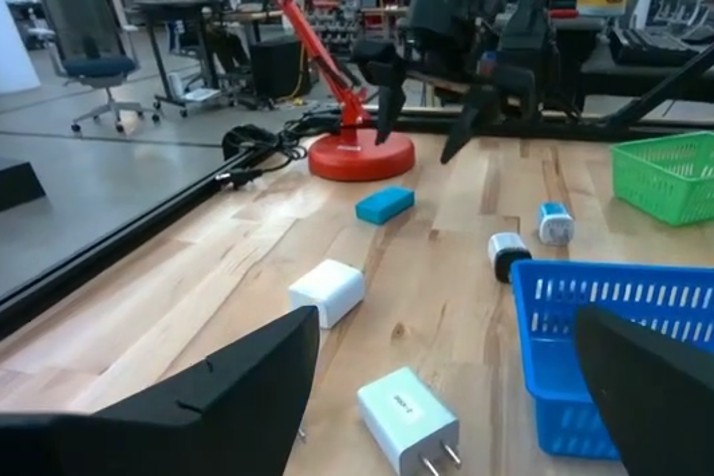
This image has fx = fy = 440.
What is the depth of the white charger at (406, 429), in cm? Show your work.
Actual span ~ 3.9 cm
Endpoints: (380, 446), (444, 405)
Span in pixels = sqrt((444 - 380)**2 + (446 - 405)**2) = 76 px
Depth = focal length * actual span / span in pixels = 440 * 3.9 / 76 = 22.6 cm
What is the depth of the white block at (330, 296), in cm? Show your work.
Actual span ~ 4.1 cm
Endpoints: (309, 272), (346, 314)
Span in pixels = sqrt((346 - 309)**2 + (314 - 272)**2) = 56 px
Depth = focal length * actual span / span in pixels = 440 * 4.1 / 56 = 32.2 cm
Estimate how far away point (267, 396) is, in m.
0.08
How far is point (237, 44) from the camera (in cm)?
435.8
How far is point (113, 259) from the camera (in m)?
0.39
